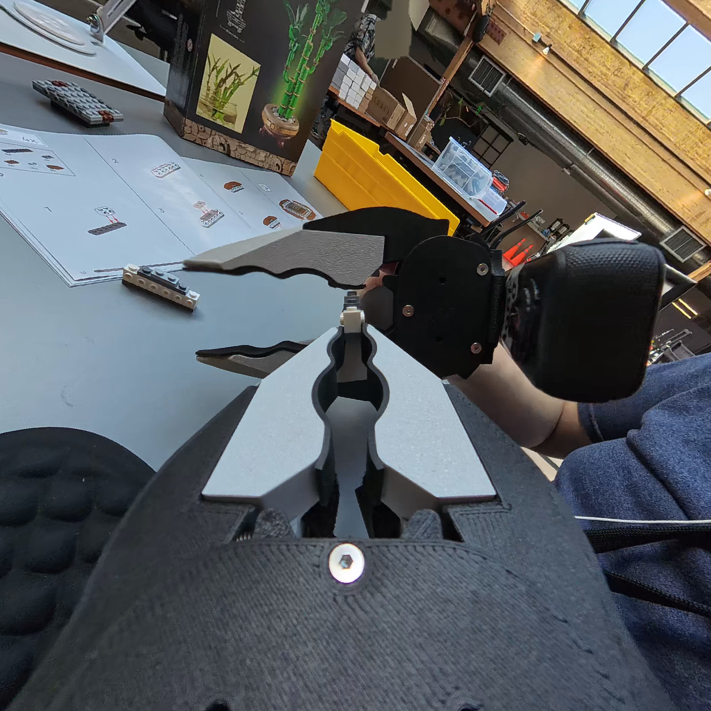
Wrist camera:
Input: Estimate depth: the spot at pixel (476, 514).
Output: 6.1 cm
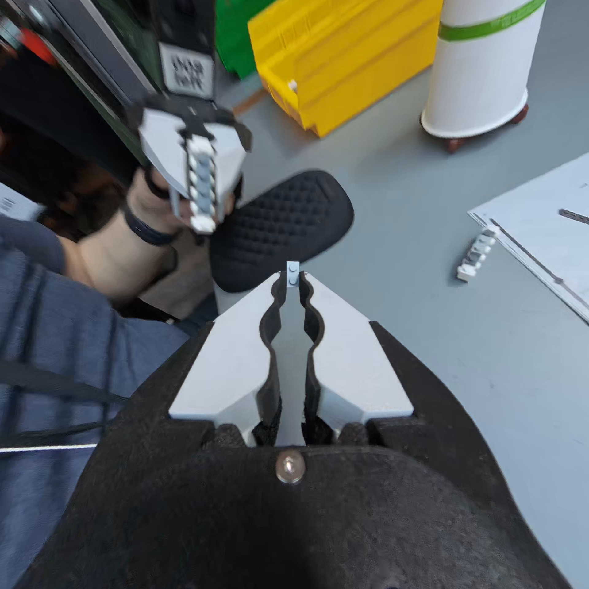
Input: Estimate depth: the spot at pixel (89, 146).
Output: 86.6 cm
